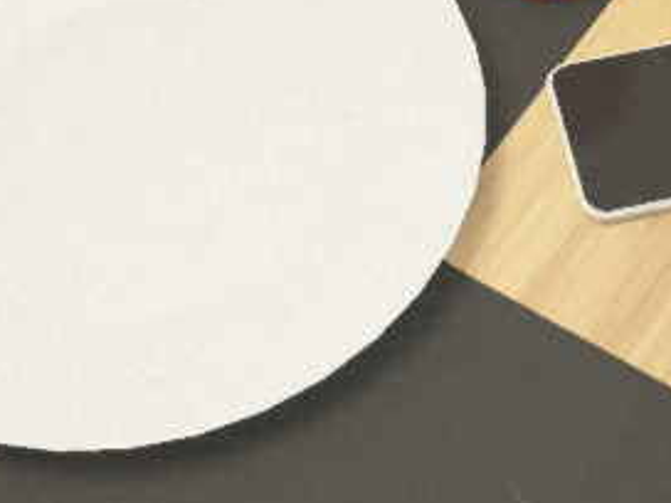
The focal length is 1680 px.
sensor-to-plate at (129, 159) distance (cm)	62.2
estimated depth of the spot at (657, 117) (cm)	59.7
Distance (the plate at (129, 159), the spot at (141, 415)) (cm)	10.8
